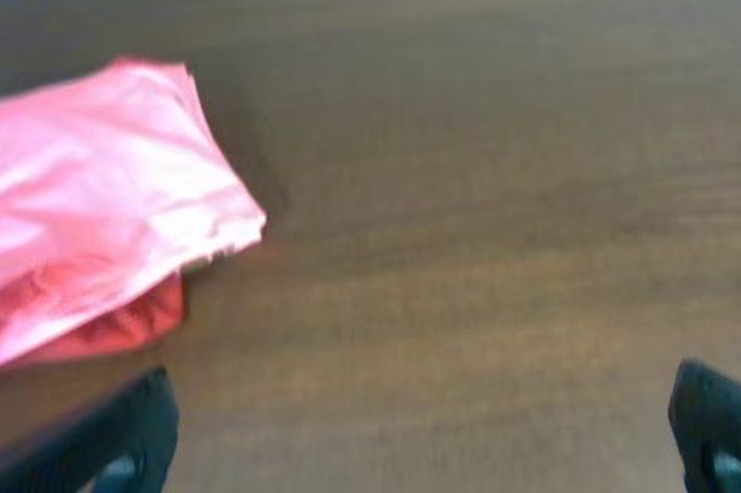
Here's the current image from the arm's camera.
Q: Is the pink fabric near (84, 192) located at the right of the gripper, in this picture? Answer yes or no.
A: No
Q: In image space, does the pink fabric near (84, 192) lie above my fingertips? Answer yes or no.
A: Yes
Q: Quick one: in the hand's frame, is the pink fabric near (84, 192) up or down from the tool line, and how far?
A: Down by 0.053 m
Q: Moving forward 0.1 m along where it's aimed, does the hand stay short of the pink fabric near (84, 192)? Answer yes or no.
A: Yes
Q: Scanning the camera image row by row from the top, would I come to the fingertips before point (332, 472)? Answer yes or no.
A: Yes
